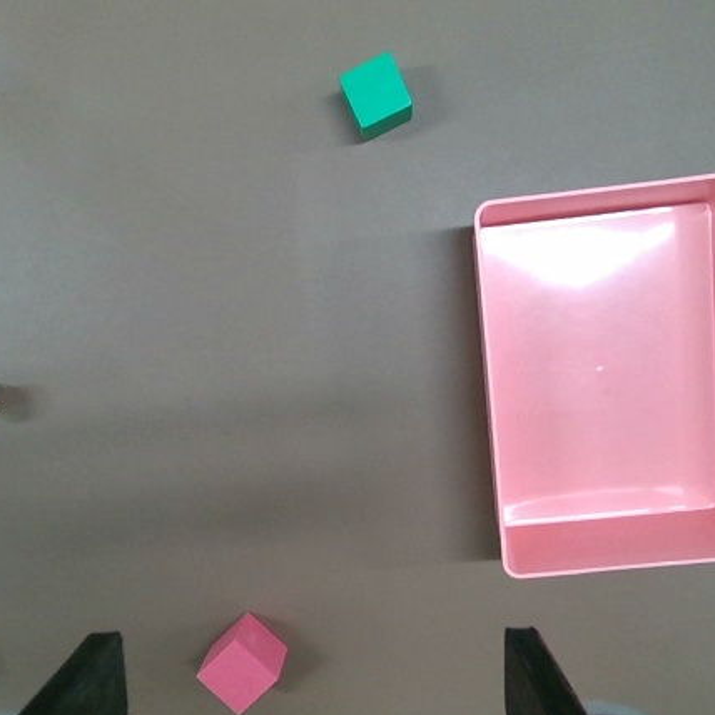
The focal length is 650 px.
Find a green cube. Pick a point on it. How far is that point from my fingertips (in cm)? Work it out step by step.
Where the fingertips would meet: at (315, 639), depth ≈ 16.4 cm
Green cube: at (381, 104), depth ≈ 55.6 cm
Forward = object depth - fingertip depth = 55.6 - 16.4 = 39.2 cm
Right of the fingertips ≈ 3.1 cm
Down from the fingertips ≈ -31.8 cm
Distance = √(forward² + right² + down²) = √(39.2² + 3.1² + (-31.8)²) = 50.6 cm
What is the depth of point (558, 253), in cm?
60.8
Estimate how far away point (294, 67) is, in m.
0.595
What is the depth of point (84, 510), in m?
0.683
